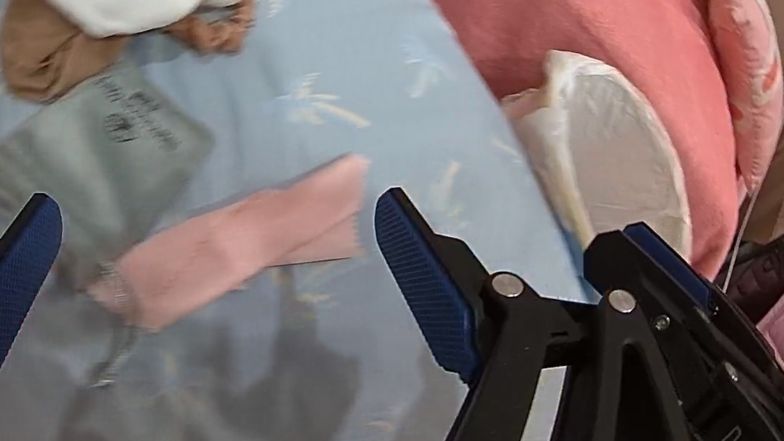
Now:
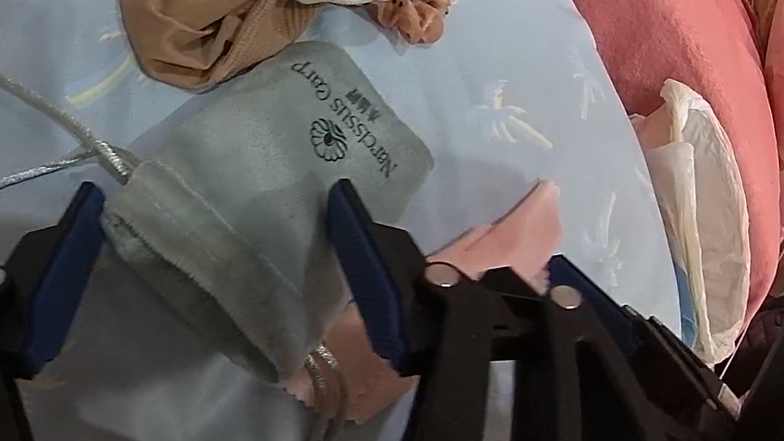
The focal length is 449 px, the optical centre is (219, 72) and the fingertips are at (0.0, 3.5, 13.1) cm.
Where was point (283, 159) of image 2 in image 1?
[84, 143]
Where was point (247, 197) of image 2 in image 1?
[61, 169]
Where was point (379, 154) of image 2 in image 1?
[163, 135]
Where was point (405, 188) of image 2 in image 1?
[189, 160]
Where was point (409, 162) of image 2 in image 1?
[191, 141]
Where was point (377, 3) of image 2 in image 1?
[162, 29]
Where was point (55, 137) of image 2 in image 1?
out of view
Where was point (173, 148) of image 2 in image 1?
[14, 137]
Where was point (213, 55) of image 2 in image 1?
[49, 78]
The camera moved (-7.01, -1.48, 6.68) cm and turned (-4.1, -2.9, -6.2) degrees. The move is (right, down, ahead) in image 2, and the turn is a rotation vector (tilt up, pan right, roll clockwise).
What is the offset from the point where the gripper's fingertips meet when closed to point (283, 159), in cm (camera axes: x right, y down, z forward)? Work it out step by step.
Match in image 1: (84, 143)
Lens distortion: small
Without the rotation = (84, 143) rotated by (4.1, 2.9, 6.2) degrees = (104, 96)
Disparity in x = 104 - 283 = -179 px
Pixels from centre = 104 - 219 = -115 px
Depth = (focal length * move right - pixels from centre * move ahead) / disparity = (449 * (-7.01) - (-115) * 6.68) / (-179) = (-3147.49 - (-768.2)) / (-179) = -2379.29 / (-179) = 13.3 cm
Right of the camera ~ 2.0 cm
Down from the camera ~ 2.7 cm
Offset = (right, down, depth) - fingertips = (2.0, 2.7, 13.3) - (0.0, 3.5, 13.1) = (2.0, -0.8, 0.2) cm
Would closing now pinch that exact spot? yes
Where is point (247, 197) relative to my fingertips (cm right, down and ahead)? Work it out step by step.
Match in image 1: (61, 169)
Lens distortion: too large to triangulate
Depth ~ 11.5 cm
Right of the camera = (x - centre x) * depth / focal length = (247 - 219) * 11.5 / 449 = 0.7 cm
Down from the camera = (y - centre y) * depth / focal length = (197 - 72) * 11.5 / 449 = 3.2 cm
Offset = (right, down, depth) - fingertips = (0.7, 3.2, 11.5) - (0.0, 3.5, 13.1) = (0.7, -0.3, -1.6) cm
Would closing now pinch that exact spot? yes
